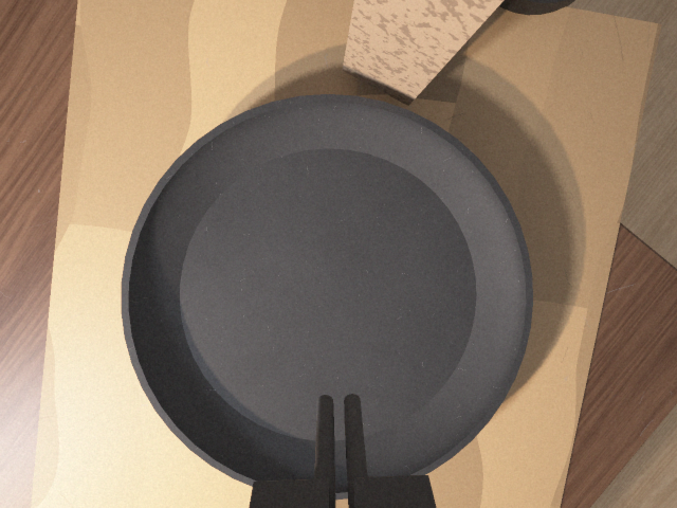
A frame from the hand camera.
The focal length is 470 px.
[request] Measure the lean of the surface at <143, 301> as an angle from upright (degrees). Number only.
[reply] 47
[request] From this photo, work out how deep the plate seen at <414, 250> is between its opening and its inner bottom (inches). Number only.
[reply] 0.8
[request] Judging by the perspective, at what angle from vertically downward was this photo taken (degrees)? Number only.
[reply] 6
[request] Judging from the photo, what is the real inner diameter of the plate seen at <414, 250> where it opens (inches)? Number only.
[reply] 9.1
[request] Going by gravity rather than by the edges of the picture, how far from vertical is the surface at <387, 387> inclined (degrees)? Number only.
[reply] 90
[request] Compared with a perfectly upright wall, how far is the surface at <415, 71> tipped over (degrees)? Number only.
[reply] 0
